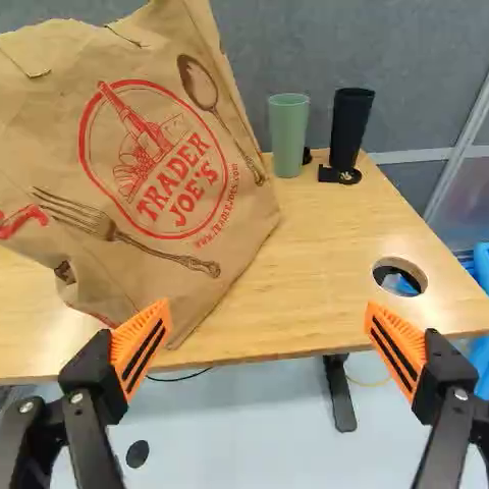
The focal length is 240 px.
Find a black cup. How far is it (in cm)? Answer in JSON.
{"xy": [354, 102], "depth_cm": 55.7}
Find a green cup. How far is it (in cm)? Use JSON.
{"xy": [287, 107], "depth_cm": 52.5}
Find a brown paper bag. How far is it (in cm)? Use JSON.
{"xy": [97, 153], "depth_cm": 23.8}
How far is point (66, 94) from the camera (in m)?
0.212
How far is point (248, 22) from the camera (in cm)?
61.6
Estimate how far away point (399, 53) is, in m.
0.697
